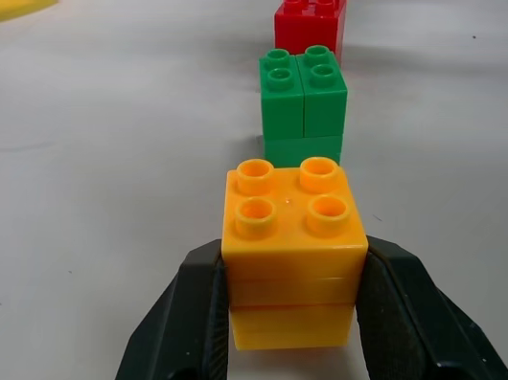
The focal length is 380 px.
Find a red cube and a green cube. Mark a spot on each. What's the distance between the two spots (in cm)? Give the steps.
Red cube: at (305, 23), depth: about 17.3 cm
Green cube: at (324, 85), depth: about 12.4 cm
Gap across the image: about 4.8 cm
Depth gap = 17.3 - 12.4 = 4.9 cm
Straight-line distance = sqrt(gap across the image^2 + depth gap^2) = sqrt(4.8^2 + 4.9^2) = 6.9 cm
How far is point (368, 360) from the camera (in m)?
0.086
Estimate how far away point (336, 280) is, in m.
0.085
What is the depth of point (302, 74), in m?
0.134
